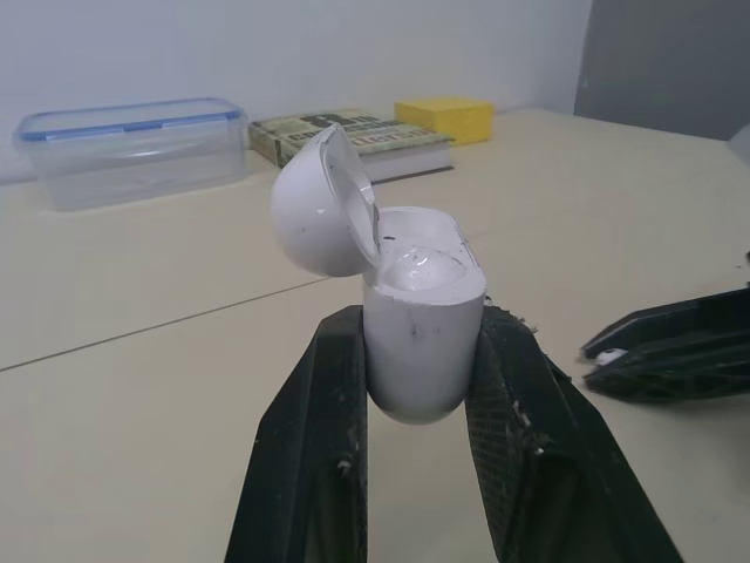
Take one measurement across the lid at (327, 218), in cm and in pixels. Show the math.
Actual size: about 2.1 cm
Opposite edges: (298, 153), (353, 275)
Size in pixels = sqrt((353 - 298)^2 + (275 - 153)^2) = 134 px
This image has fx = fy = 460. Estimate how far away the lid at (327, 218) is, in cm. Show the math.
Distance from the camera = focal length * actual size / size in pixels = 460 * 2.1 / 134 = 7.2 cm
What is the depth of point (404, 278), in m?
0.076
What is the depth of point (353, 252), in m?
0.070
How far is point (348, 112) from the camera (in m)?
0.626
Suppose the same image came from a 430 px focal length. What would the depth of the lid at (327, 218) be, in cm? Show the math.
Distance from the camera = focal length * actual size / size in pixels = 430 * 2.1 / 134 = 6.7 cm
